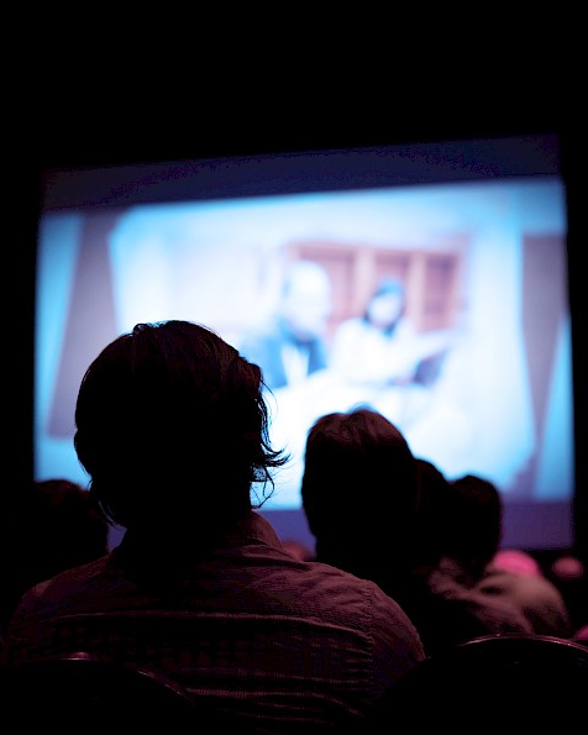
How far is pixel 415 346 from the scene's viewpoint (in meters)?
4.18

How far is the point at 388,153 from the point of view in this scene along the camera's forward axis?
14.4 ft

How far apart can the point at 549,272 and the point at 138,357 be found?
11.7 feet

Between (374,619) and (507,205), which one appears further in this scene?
(507,205)

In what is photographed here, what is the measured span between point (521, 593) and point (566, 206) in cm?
292

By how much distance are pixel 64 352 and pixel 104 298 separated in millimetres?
408

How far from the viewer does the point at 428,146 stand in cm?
435

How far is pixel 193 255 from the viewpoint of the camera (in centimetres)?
441

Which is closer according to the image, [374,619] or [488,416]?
[374,619]

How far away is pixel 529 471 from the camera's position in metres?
4.15

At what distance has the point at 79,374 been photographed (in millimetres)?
4531

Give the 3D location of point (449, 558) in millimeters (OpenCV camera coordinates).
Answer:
(358, 442, 1749)

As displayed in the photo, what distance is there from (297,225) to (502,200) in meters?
1.16

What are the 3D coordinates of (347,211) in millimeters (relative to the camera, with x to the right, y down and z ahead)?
(308, -891, 4339)

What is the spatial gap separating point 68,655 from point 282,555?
29cm

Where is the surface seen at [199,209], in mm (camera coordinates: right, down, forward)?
(-559, -935, 4480)

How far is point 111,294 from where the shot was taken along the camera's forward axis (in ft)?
14.7

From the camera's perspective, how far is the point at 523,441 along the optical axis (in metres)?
4.14

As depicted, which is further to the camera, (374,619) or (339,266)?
(339,266)

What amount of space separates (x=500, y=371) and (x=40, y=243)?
2.84 metres

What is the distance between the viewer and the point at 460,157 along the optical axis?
4.31 meters
